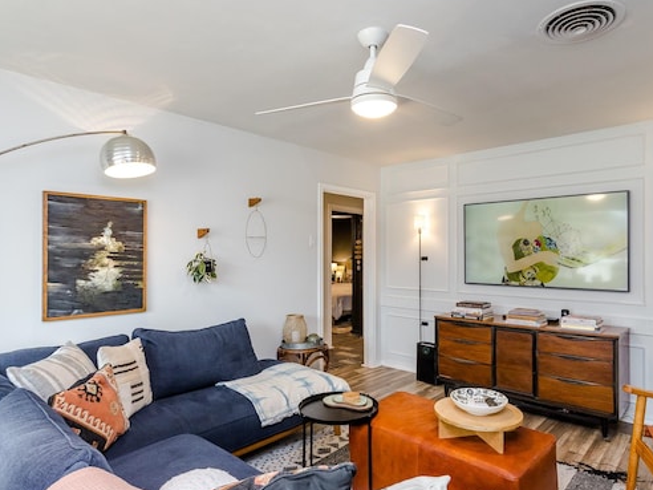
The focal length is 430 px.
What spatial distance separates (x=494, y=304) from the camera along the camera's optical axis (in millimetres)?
4250

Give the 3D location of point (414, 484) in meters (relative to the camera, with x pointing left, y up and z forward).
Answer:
(-0.20, -0.53, 0.92)

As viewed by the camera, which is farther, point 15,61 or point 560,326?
point 560,326

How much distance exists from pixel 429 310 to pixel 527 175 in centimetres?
181

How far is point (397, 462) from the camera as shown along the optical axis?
7.07 ft

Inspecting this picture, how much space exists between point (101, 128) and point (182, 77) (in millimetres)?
796

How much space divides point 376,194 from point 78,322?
342 centimetres

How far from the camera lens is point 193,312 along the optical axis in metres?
3.56

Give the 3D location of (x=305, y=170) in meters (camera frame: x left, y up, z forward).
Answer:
(0.20, 0.77, 4.44)

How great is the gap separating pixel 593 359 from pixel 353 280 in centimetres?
456

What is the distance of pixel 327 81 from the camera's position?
8.94 feet

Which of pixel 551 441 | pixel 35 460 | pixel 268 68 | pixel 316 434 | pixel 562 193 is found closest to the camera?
pixel 35 460

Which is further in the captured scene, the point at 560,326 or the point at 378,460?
the point at 560,326

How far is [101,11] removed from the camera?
80.4 inches

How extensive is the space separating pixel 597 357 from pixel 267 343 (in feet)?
9.19

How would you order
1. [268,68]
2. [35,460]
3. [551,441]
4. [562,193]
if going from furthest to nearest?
[562,193]
[268,68]
[551,441]
[35,460]

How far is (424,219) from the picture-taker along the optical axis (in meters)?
4.85

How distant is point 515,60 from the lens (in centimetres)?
236

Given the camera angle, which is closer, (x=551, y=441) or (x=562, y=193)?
(x=551, y=441)

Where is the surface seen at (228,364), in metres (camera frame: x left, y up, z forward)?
(0.70, -0.87, 3.16)

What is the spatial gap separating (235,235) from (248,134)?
0.93 meters

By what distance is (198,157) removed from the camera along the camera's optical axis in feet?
11.9

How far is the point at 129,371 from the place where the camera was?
103 inches
